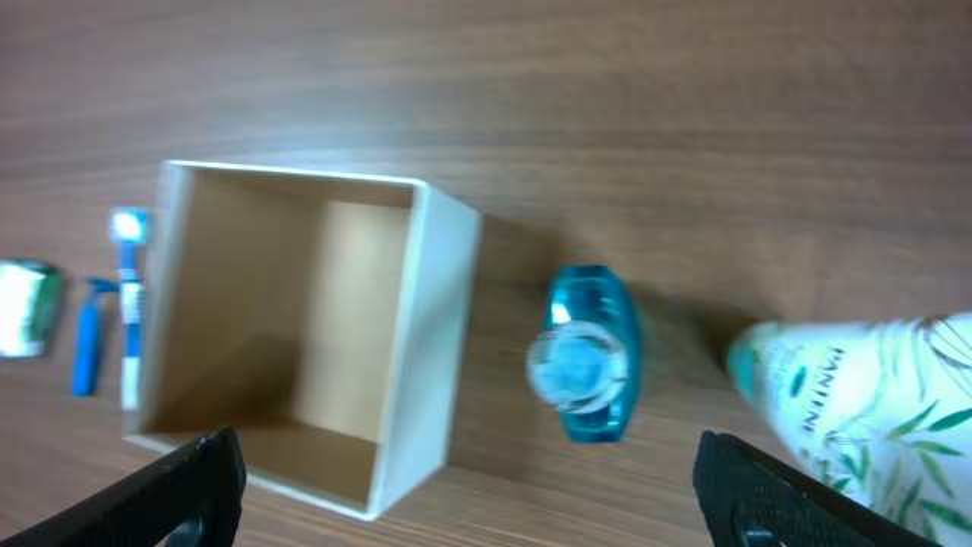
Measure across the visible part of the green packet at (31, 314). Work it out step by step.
Actual span ≈ 9.4 cm
Endpoints: (31, 262), (31, 356)
Span in pixels = 356 - 262 = 94 px
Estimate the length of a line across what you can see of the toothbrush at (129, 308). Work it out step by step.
Actual span ≈ 18.6 cm
Endpoints: (129, 208), (129, 409)
Span in pixels = 409 - 208 = 201 px
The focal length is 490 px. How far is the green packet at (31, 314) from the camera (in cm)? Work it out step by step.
Distance from the camera = focal length · actual span / span in pixels = 490 · 9.4 / 94 = 49.0 cm
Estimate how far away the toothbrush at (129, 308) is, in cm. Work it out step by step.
Distance from the camera = focal length · actual span / span in pixels = 490 · 18.6 / 201 = 45.3 cm
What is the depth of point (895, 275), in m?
0.28
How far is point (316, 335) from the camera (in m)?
0.40
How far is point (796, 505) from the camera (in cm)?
6.8
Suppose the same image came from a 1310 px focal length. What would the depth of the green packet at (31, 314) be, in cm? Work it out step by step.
Distance from the camera = focal length · actual span / span in pixels = 1310 · 9.4 / 94 = 131.0 cm
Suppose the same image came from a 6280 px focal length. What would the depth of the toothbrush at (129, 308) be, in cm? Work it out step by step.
Distance from the camera = focal length · actual span / span in pixels = 6280 · 18.6 / 201 = 581.1 cm
